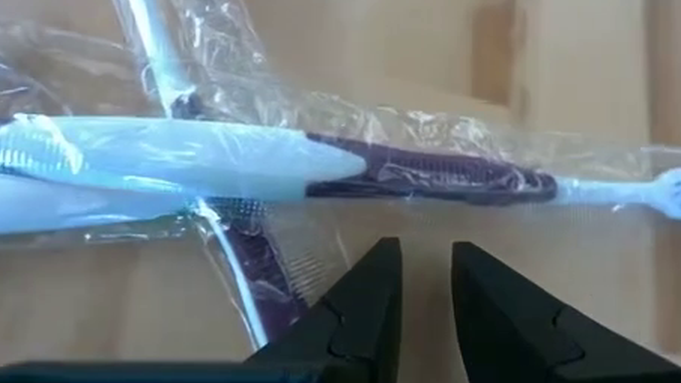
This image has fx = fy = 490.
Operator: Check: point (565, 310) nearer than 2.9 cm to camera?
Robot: No
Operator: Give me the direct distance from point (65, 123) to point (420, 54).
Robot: Looks like 8.5 cm.
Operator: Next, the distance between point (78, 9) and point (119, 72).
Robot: 1.9 cm or so.
